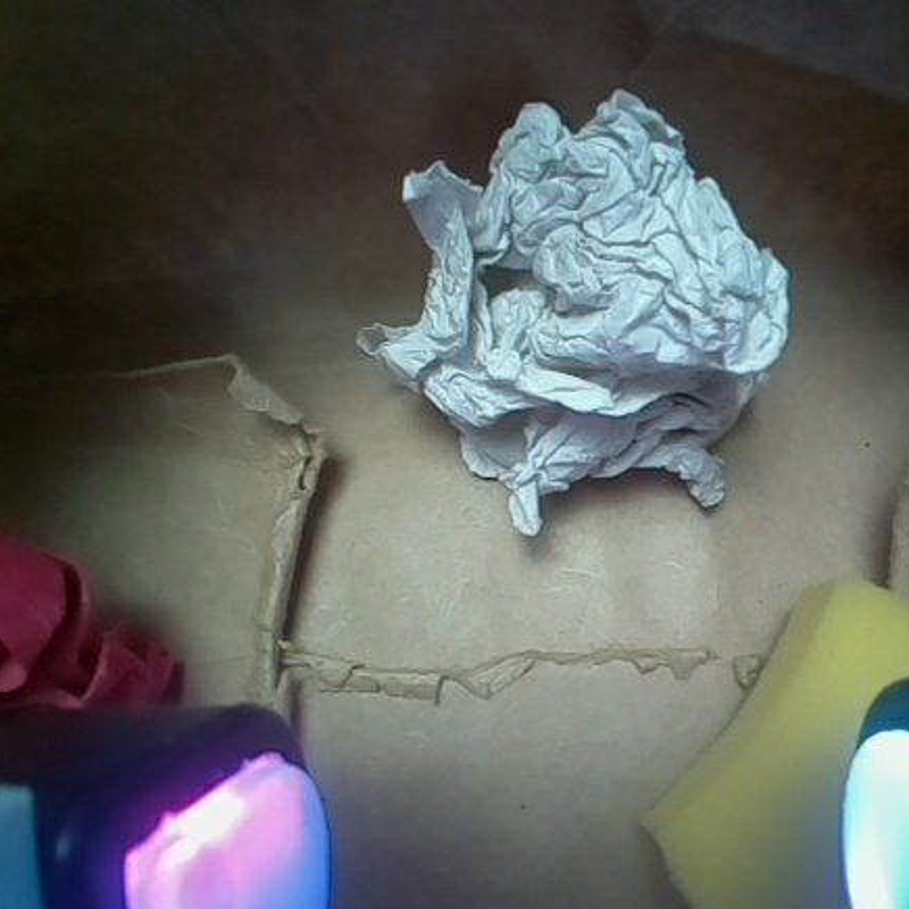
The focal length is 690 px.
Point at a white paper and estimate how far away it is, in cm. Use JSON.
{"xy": [593, 282], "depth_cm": 9.2}
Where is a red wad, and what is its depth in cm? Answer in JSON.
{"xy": [15, 628], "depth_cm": 8.4}
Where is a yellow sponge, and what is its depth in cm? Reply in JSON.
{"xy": [787, 801], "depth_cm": 8.9}
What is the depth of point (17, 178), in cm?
10.4
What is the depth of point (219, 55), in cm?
10.0
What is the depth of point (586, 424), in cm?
10.8
